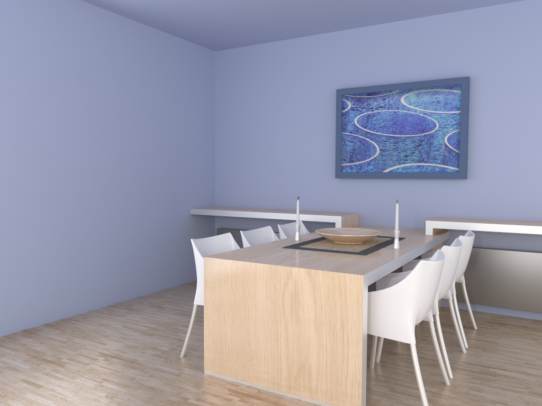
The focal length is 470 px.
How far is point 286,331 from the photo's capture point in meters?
2.56

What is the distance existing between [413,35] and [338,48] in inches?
29.8

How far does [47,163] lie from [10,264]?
2.74 ft

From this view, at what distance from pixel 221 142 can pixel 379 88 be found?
1998 millimetres

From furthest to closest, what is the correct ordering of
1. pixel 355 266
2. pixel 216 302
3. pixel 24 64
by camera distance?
pixel 24 64
pixel 216 302
pixel 355 266

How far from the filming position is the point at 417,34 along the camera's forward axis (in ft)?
14.4

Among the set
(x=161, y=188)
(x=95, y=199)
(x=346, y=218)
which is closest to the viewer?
(x=95, y=199)

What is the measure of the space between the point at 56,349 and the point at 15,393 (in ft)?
2.18

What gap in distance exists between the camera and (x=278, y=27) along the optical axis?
15.4 feet

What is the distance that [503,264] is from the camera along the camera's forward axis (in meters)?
4.04

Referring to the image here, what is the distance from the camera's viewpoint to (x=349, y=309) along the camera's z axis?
2363 mm

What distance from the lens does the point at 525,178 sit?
4.00 m

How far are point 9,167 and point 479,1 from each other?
13.2ft

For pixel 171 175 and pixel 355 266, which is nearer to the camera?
pixel 355 266

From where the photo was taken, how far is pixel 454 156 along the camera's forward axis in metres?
4.21

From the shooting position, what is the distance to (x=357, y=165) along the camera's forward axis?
468cm

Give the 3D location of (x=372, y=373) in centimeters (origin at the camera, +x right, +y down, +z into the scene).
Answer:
(63, 105, 288)

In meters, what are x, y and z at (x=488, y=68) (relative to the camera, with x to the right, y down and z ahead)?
(1.90, -1.18, 4.10)

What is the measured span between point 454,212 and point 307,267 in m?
2.34

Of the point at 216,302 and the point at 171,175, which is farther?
the point at 171,175

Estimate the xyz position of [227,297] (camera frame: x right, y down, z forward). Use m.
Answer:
(-0.25, 0.56, 2.75)

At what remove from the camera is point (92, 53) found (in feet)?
13.5

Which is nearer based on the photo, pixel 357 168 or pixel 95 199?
pixel 95 199
